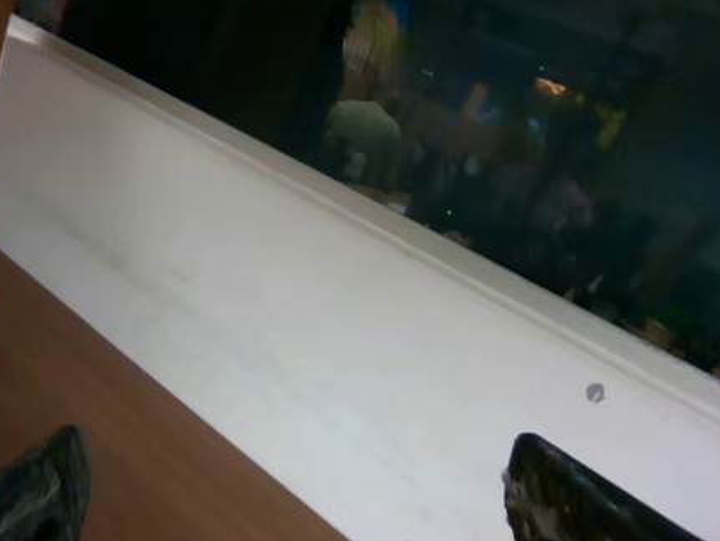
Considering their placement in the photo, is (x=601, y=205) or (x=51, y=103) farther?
(x=51, y=103)

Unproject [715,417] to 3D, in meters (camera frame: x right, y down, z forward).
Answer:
(0.329, 0.137, 0.542)

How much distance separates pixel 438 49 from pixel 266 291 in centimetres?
39.7

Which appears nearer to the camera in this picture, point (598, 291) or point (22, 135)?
point (598, 291)

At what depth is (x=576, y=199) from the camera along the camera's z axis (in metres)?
0.681

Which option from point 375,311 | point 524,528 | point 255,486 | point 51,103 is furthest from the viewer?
point 51,103

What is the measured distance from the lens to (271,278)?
71.5 centimetres

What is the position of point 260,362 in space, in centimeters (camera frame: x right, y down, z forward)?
(-13.5, 12.4, 73.3)

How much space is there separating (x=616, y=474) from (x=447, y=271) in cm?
26.4

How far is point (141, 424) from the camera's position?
2.340ft

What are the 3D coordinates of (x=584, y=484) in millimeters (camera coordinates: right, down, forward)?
(30, 29, 77)

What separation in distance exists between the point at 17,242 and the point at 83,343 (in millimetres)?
269

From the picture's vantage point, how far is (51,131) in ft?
2.810

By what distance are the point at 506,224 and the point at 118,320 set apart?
59.6 centimetres

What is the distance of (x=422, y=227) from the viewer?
2.134 ft

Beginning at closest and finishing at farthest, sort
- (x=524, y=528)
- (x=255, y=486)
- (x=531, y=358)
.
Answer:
(x=524, y=528), (x=531, y=358), (x=255, y=486)

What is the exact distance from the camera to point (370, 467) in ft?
2.240

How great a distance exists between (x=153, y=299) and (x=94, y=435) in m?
0.219

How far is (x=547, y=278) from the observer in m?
0.697

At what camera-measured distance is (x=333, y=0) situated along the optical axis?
79.5 centimetres

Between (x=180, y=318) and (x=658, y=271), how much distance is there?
0.618m

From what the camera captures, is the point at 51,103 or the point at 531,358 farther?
the point at 51,103

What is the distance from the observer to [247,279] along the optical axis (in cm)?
73.0
